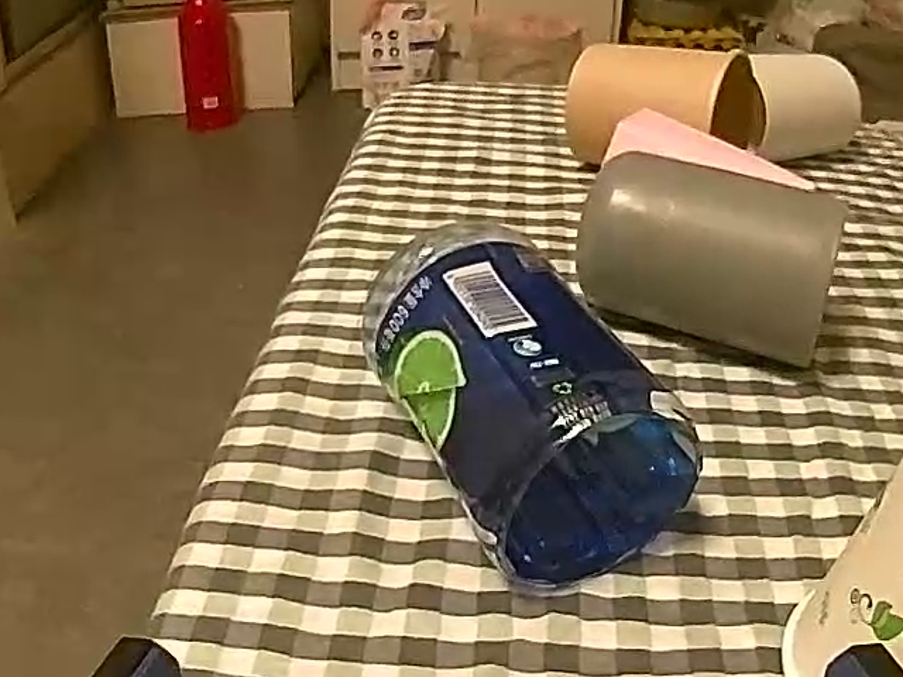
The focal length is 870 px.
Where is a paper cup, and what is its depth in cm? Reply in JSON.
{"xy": [700, 88], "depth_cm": 41.8}
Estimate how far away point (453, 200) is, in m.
0.451
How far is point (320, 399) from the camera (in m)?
0.316
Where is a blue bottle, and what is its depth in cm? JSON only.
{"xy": [567, 450], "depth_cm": 21.7}
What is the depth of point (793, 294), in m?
0.308
